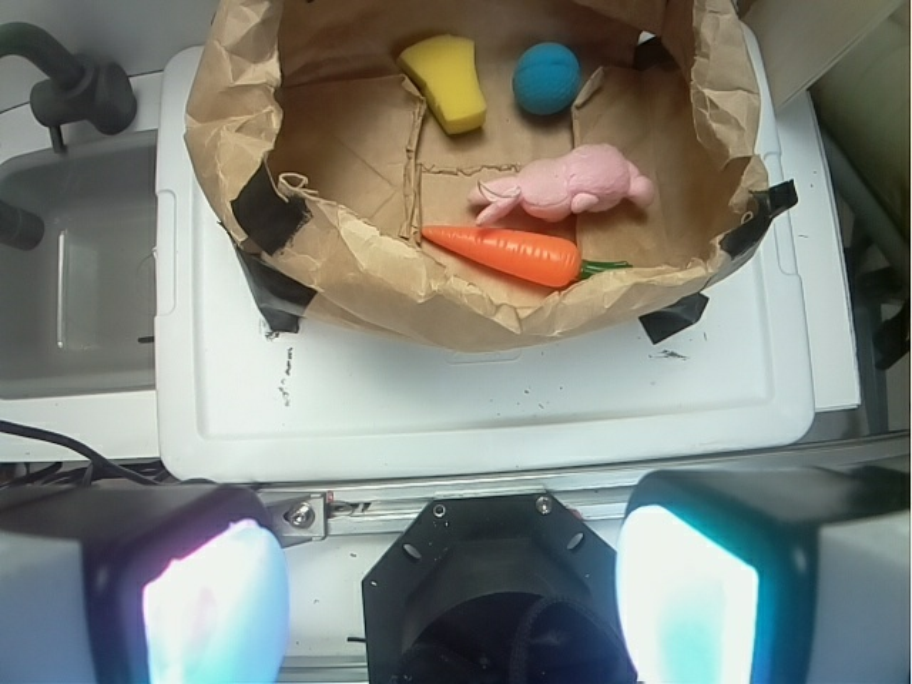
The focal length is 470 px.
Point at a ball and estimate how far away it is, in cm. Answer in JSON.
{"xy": [549, 79], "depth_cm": 27.1}
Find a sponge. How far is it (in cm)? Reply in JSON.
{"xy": [445, 80], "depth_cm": 27.8}
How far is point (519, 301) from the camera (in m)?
0.29
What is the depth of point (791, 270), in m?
0.31
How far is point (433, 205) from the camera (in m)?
0.30
